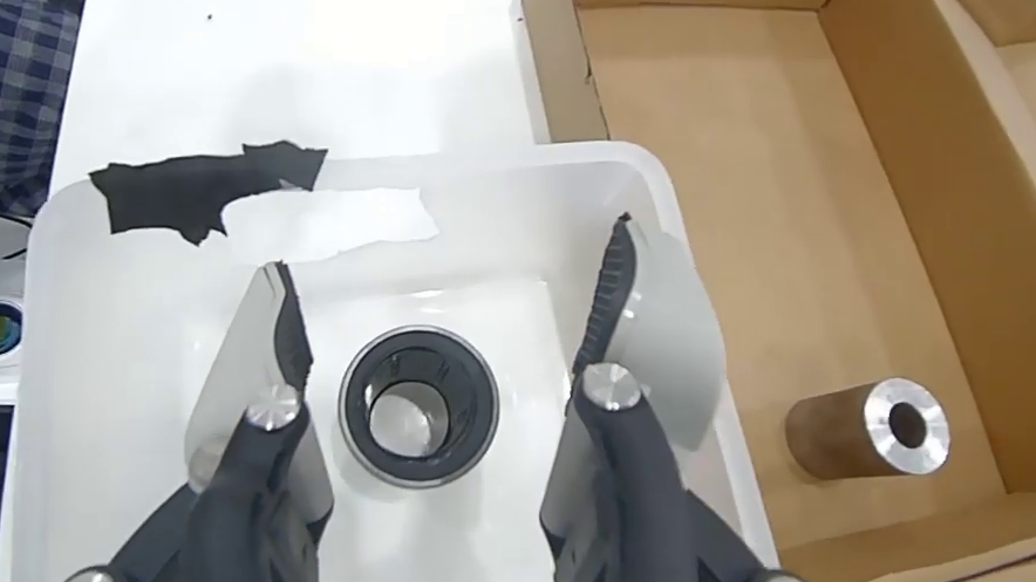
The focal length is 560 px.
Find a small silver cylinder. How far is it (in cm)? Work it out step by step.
Location: (891, 425)
Opposite edges: (864, 385), (870, 476)
Apparent size = √((870 − 864)² + (476 − 385)²) = 91 px
Real size ≈ 3.6 cm
Distance from the camera = focal length × real size / apparent size = 560 × 3.6 / 91 = 22.2 cm
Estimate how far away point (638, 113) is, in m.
0.311
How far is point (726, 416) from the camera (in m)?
0.162
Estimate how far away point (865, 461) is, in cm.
21.4
